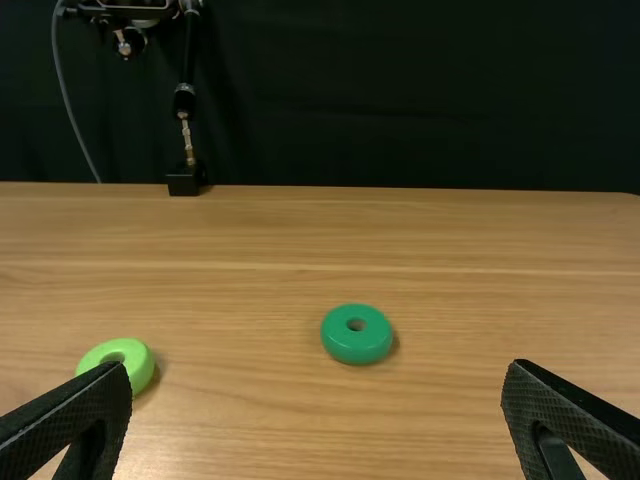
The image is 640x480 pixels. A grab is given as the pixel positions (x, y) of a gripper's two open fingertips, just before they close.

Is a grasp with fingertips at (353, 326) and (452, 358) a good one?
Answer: No

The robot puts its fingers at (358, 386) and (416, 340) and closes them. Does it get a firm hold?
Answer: No

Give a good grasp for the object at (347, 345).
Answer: [[309, 335], [404, 344]]

